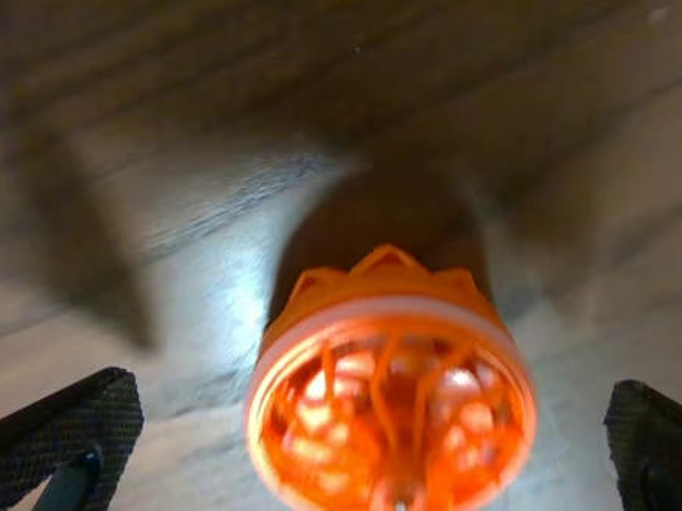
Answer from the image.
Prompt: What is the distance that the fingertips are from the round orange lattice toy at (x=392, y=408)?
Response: 0.7 inches

